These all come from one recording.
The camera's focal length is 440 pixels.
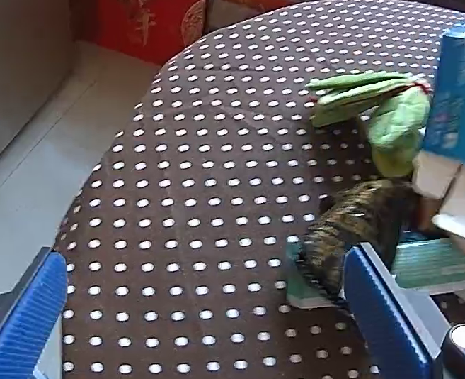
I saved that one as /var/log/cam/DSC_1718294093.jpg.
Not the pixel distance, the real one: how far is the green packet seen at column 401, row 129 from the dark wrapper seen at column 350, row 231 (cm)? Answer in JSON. {"answer_cm": 7.0}
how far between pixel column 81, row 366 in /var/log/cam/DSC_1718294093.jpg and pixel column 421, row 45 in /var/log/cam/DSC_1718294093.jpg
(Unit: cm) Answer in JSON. {"answer_cm": 34.7}
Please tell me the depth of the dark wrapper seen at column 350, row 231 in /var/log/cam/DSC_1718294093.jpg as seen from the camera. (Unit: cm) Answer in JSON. {"answer_cm": 19.3}
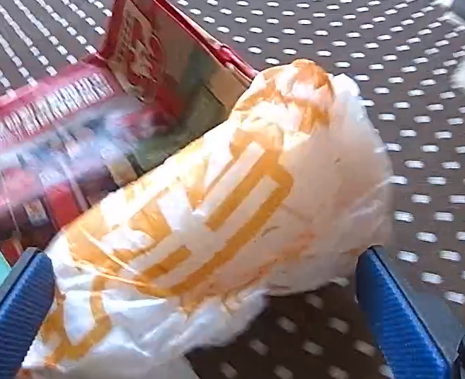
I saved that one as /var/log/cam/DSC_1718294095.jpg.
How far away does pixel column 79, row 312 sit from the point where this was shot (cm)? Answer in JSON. {"answer_cm": 10.2}
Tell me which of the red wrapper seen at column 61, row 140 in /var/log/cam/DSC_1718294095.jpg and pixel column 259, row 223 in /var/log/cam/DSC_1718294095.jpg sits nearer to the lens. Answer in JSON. {"answer": "pixel column 259, row 223 in /var/log/cam/DSC_1718294095.jpg"}
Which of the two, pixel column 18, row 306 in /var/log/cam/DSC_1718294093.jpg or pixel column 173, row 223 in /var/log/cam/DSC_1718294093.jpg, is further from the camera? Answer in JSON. {"answer": "pixel column 173, row 223 in /var/log/cam/DSC_1718294093.jpg"}
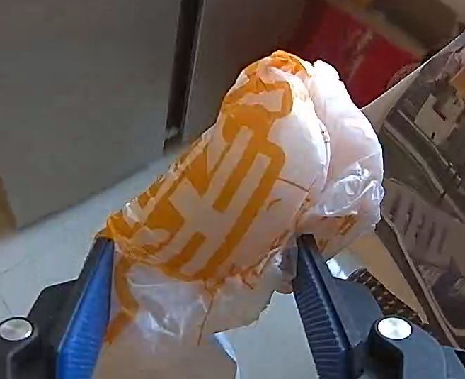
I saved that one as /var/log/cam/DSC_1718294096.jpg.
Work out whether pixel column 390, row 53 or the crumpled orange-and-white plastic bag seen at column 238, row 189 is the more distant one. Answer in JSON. {"answer": "pixel column 390, row 53"}
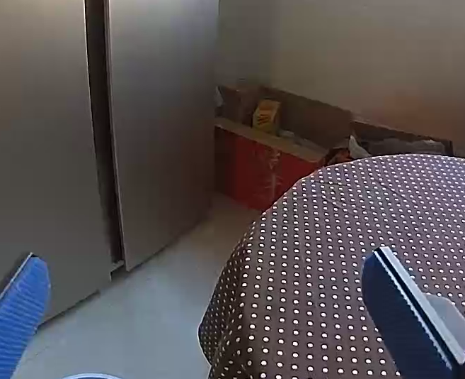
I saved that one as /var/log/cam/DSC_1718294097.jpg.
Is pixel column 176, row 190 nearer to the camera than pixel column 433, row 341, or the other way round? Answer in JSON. {"answer": "pixel column 433, row 341"}
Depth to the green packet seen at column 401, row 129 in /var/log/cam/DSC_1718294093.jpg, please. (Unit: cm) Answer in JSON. {"answer_cm": 22.4}
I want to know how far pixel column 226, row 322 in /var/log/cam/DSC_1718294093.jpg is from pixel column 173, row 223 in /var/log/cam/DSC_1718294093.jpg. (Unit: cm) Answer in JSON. {"answer_cm": 5.5}
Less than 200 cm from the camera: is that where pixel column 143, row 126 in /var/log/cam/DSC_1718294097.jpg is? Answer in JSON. {"answer": true}
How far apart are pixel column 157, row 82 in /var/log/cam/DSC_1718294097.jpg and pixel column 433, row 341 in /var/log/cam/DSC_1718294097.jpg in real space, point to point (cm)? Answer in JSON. {"answer_cm": 113.0}
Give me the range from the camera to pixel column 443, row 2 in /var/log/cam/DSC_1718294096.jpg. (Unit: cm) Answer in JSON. {"answer_cm": 120.9}
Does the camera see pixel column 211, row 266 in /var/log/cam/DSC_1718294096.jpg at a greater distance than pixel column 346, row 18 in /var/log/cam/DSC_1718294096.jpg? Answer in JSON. {"answer": false}
